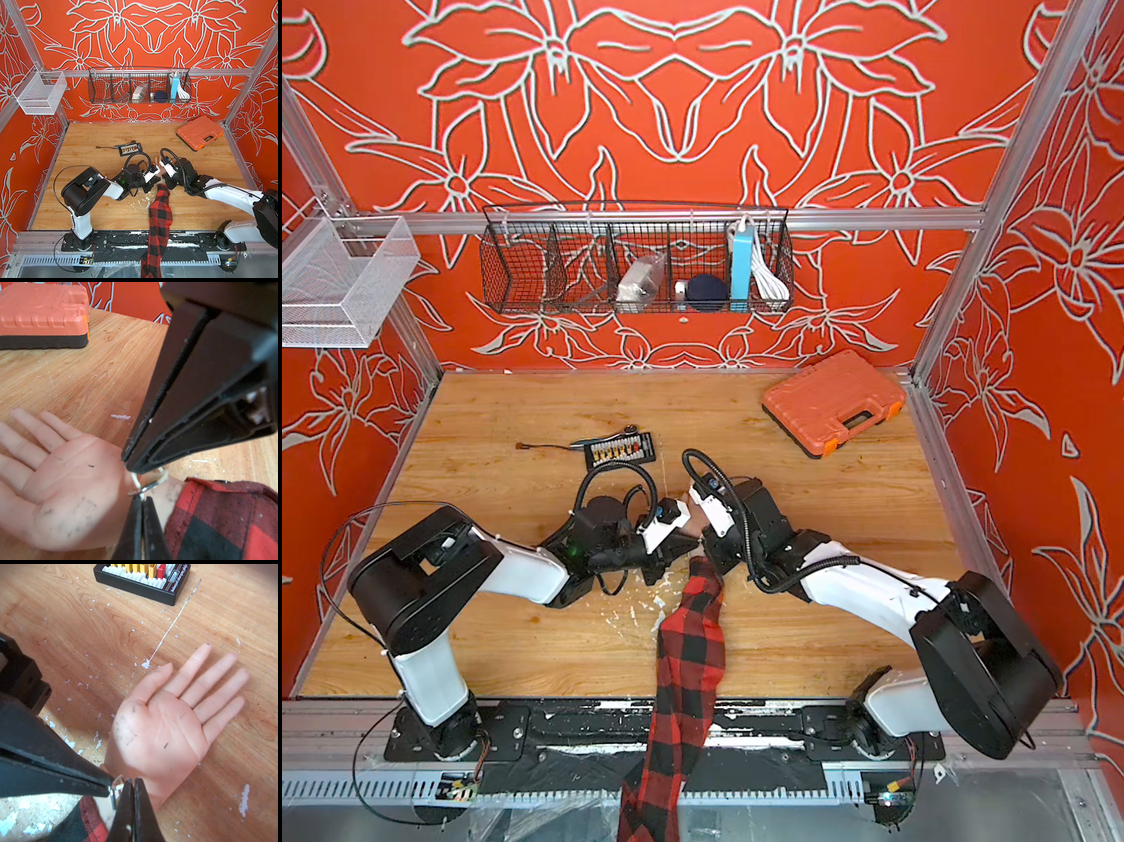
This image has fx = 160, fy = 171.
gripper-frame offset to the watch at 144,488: Right: 1 millimeter / up: 5 millimeters / forward: 7 millimeters
